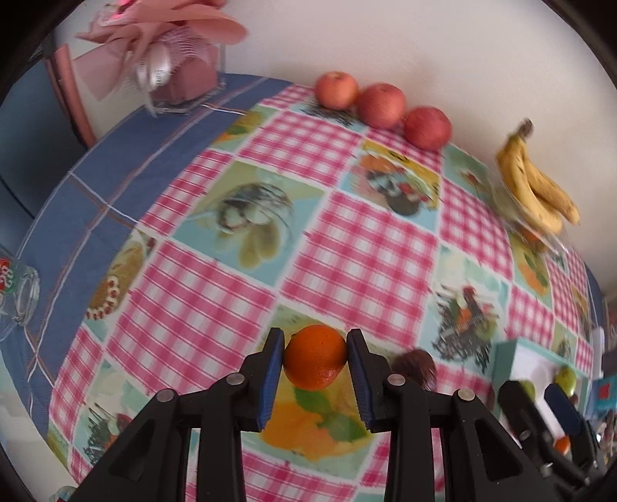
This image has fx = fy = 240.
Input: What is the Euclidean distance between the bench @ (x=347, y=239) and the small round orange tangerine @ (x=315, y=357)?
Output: 0.133 metres
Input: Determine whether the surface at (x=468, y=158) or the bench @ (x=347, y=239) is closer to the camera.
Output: the bench @ (x=347, y=239)
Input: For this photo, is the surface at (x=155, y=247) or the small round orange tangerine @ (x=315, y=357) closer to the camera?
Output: the small round orange tangerine @ (x=315, y=357)
